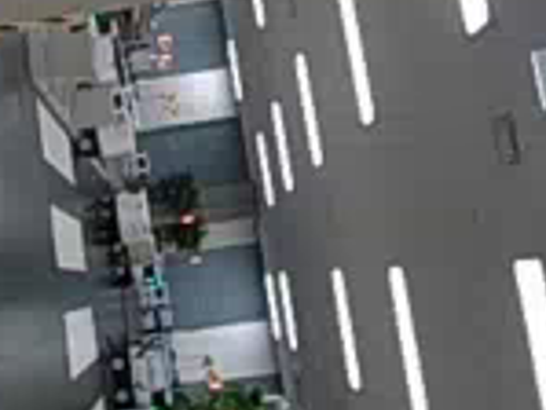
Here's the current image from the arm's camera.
Input: Say the depth of the spot at pixel x=273, y=356. Reply in plain English.
Output: Somewhere near 11.44m.
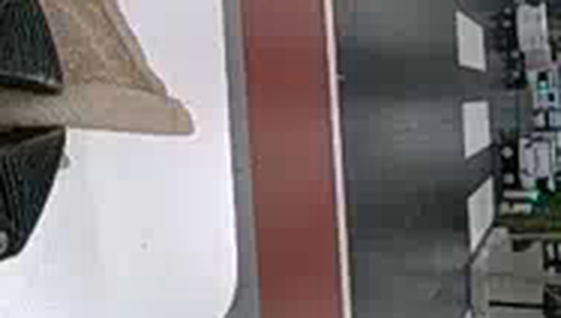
Input: Say the depth of the spot at pixel x=514, y=46. Reply in plain English.
Output: Somewhere near 10.45m.
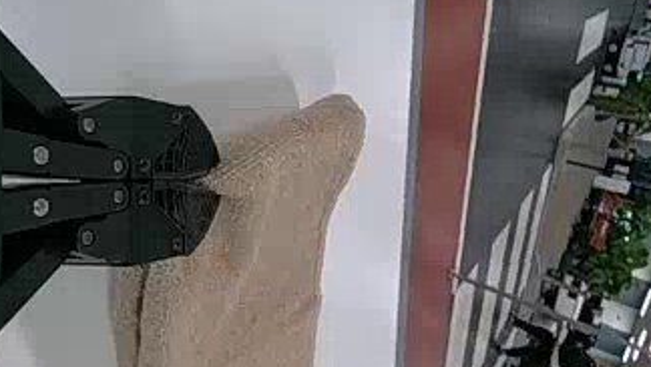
Input: Say the depth of the spot at pixel x=615, y=51. Reply in plain English.
Output: Somewhere near 7.77m.
